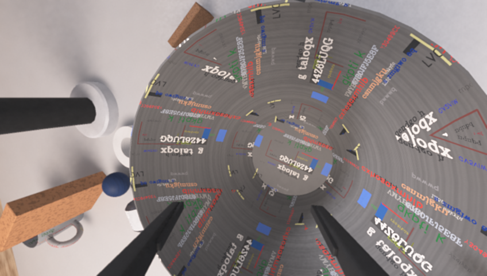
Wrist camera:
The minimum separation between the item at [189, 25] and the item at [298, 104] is 9.8 centimetres.
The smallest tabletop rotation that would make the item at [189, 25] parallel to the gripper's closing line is 43 deg.
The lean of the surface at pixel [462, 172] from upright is 31 deg.
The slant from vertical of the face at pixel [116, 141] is 90 deg.
